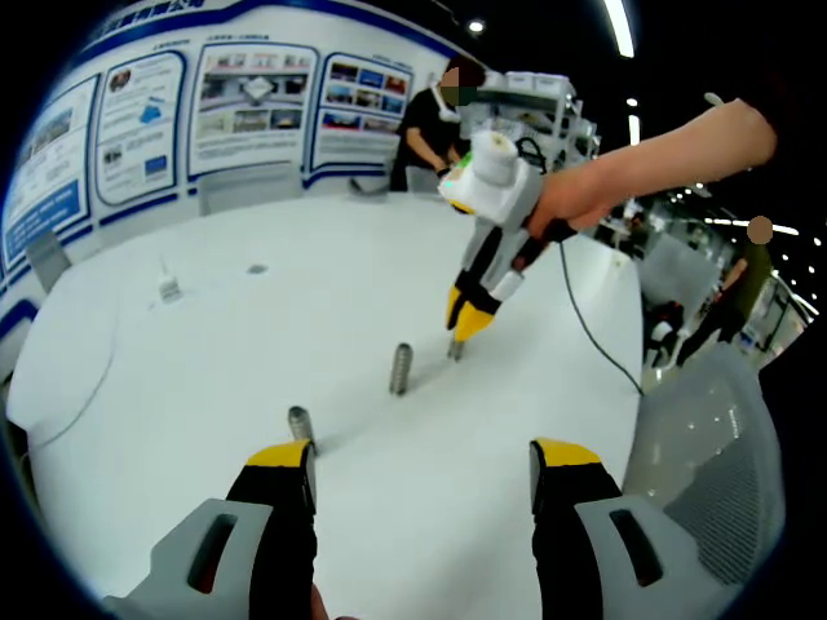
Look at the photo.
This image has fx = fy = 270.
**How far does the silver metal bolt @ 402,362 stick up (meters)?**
Around 0.056 m

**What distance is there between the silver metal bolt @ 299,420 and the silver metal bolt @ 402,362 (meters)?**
Around 0.103 m

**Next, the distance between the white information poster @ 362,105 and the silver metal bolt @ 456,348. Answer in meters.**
Around 2.487 m

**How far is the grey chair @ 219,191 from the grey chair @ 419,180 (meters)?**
Around 1.012 m

